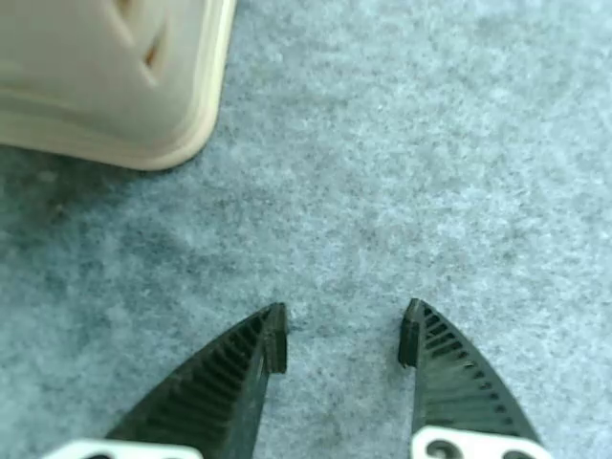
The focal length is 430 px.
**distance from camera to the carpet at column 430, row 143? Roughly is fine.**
~6 inches.

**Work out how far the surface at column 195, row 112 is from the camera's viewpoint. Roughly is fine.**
~5 inches.

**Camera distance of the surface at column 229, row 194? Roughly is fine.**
~6 inches.

